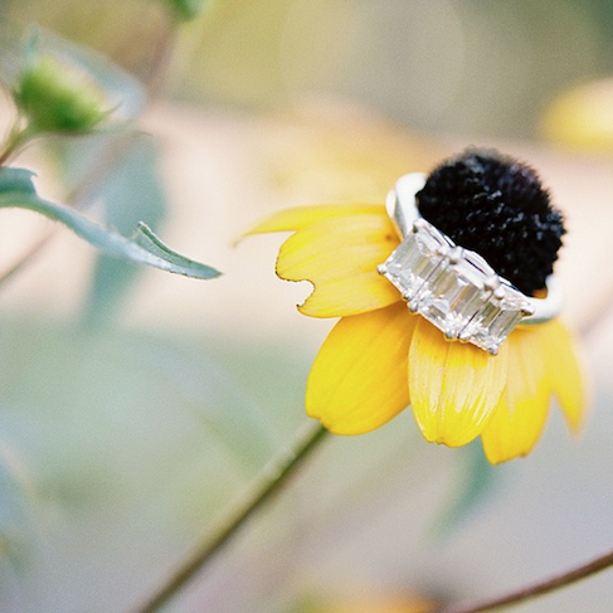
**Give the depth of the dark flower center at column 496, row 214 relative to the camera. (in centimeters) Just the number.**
14.5

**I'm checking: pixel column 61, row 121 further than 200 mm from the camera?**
No.

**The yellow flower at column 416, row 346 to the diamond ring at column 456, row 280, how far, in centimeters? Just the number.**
0.8

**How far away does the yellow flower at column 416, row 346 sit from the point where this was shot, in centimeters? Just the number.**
13.7

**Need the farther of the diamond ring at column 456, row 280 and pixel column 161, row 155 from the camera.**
pixel column 161, row 155

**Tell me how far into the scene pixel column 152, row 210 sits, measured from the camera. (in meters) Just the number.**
0.206

